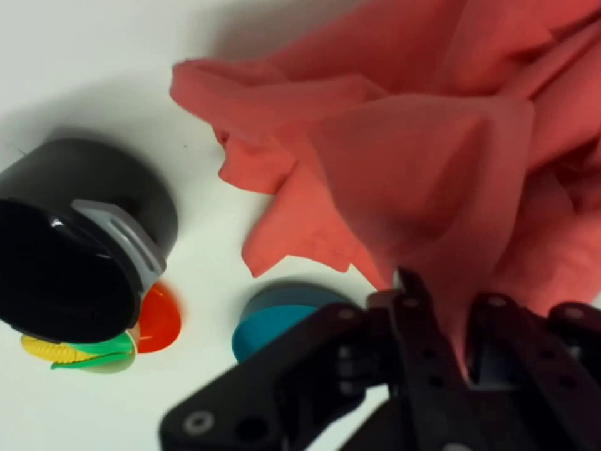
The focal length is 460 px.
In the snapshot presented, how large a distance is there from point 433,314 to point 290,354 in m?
0.041

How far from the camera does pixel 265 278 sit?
371 mm

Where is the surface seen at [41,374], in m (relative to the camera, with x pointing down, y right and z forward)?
(0.148, -0.257, 0.480)

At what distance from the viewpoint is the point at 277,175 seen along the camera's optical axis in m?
0.293

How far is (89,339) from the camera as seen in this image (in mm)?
299

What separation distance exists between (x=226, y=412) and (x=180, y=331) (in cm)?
33.0

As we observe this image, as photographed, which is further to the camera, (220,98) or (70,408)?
(70,408)

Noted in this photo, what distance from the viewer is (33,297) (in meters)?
0.305

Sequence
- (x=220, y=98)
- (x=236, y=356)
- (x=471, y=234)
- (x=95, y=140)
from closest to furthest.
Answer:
(x=471, y=234) < (x=220, y=98) < (x=95, y=140) < (x=236, y=356)

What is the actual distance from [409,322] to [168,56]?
0.229 meters

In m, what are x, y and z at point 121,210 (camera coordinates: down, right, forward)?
(-0.008, -0.094, 0.252)

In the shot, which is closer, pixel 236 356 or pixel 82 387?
pixel 236 356

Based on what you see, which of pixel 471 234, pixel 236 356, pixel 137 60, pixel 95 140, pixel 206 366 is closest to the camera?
pixel 471 234

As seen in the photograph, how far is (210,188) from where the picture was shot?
326 millimetres

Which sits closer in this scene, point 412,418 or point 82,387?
point 412,418

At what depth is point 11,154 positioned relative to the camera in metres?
0.333

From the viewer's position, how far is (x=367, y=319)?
123mm

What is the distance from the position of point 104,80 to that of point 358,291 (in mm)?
231

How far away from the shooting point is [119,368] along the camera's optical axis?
38.1 cm

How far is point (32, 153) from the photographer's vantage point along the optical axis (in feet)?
0.985

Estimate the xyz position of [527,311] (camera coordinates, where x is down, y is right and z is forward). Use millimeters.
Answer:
(24, 62, 121)

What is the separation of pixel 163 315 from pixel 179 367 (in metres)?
0.083

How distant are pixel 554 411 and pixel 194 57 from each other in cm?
26.1
